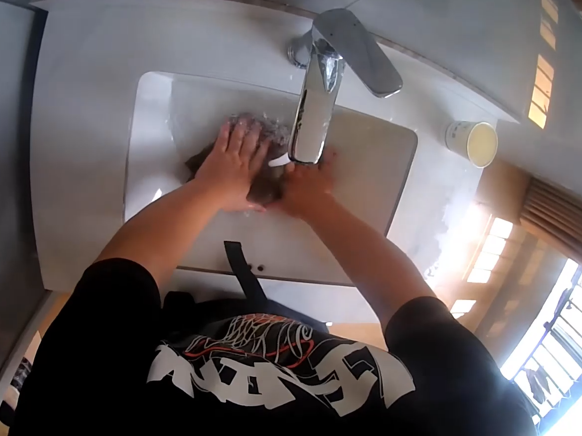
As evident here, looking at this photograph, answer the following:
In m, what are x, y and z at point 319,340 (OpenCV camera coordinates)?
(0.030, 0.122, 0.289)

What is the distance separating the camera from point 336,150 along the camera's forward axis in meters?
0.549

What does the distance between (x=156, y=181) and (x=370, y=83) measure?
0.382 m

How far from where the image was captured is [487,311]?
1.942 m

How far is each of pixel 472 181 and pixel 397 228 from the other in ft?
0.625

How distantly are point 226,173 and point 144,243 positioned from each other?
0.236 metres

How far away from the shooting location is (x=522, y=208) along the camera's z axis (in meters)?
1.618

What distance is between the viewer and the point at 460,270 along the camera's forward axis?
1.732 metres

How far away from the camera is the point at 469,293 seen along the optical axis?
1.828 metres

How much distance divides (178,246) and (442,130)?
1.460 ft

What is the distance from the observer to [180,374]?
0.669 feet

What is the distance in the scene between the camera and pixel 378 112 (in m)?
0.437

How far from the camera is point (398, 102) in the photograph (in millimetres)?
431

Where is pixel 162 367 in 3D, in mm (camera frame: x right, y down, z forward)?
(-98, 113, 198)

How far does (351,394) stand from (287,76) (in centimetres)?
37.5

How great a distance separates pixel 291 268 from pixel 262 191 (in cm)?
14.4

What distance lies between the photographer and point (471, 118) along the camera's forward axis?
1.517 feet

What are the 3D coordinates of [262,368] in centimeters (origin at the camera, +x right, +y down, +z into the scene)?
(-2.4, 13.1, 24.2)
